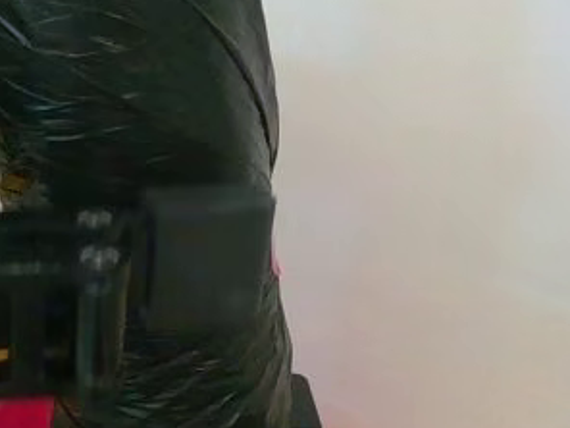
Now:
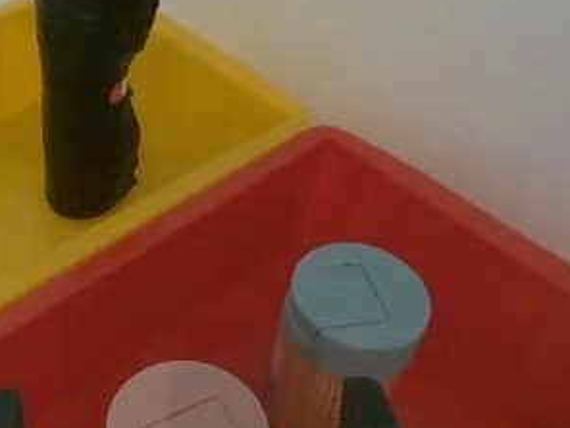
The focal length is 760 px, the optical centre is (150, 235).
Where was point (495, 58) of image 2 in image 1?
hidden
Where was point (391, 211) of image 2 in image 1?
hidden
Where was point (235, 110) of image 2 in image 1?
out of view
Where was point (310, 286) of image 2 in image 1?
out of view
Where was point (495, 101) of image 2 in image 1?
hidden
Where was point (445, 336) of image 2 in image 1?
out of view
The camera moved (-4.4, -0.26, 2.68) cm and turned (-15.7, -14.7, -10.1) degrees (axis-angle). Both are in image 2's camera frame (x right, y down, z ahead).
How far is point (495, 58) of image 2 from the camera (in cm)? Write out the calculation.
Same point in image 1: hidden, so can't triangulate
Depth by eye: about 35.8 cm
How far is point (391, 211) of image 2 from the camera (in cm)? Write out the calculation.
Same point in image 1: hidden, so can't triangulate
Depth by eye: about 35.0 cm
